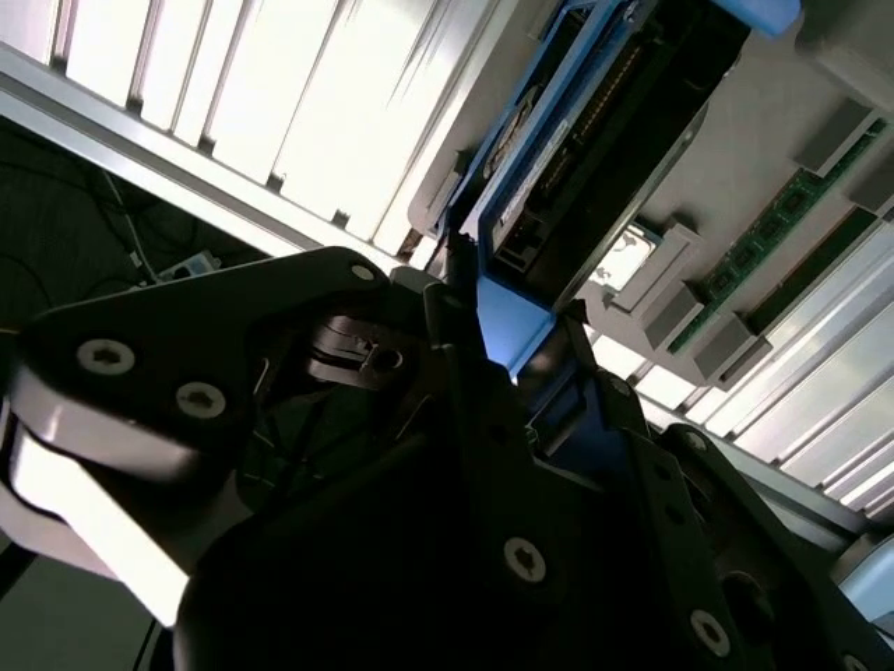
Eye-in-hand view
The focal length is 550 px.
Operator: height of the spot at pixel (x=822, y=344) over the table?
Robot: ~0.0 cm.
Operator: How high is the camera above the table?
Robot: ~28.5 cm.
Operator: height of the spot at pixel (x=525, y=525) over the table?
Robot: ~23.7 cm.
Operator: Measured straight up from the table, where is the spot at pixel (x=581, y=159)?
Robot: ~15.4 cm.
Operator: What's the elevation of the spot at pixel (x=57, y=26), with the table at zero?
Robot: ~0.0 cm.
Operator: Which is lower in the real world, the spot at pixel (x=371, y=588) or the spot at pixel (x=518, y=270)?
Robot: The spot at pixel (x=518, y=270).
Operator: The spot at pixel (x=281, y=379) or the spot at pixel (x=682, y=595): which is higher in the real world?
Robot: The spot at pixel (x=682, y=595).
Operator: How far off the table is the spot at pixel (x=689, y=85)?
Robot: ~15.2 cm.
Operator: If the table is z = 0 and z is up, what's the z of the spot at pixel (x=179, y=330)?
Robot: ~22.3 cm.
